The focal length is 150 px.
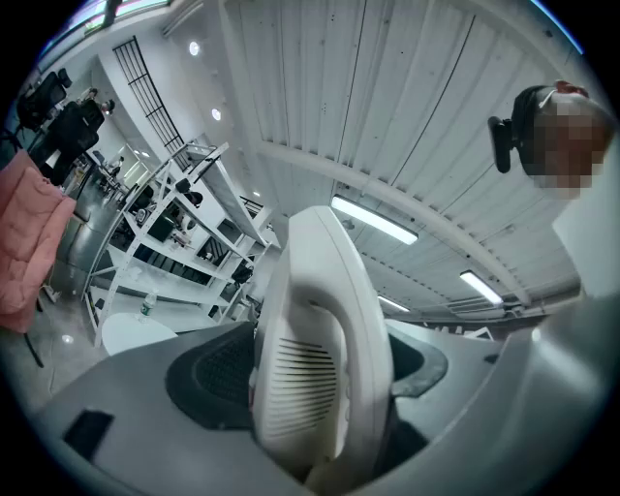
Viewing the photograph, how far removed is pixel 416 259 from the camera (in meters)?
2.45

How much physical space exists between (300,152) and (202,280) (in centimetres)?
317.9

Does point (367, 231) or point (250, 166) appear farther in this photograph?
point (367, 231)

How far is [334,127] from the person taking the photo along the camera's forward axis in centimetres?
131.2

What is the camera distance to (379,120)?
105.2 cm

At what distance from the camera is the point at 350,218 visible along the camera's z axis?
98.93 inches

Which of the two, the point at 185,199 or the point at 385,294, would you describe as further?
the point at 385,294

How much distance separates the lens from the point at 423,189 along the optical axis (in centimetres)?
137.4

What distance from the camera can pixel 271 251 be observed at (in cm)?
620.2

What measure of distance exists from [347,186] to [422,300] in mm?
4176

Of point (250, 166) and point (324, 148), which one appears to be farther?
point (250, 166)

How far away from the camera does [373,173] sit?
1.58 m

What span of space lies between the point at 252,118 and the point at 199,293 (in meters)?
2.51

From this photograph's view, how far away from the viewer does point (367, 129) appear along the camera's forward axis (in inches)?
45.70

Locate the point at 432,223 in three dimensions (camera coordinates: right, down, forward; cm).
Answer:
(144.4, -30.8, 144.7)

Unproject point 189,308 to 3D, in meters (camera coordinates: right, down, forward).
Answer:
(-2.037, 0.994, 1.902)

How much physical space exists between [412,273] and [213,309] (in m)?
4.36
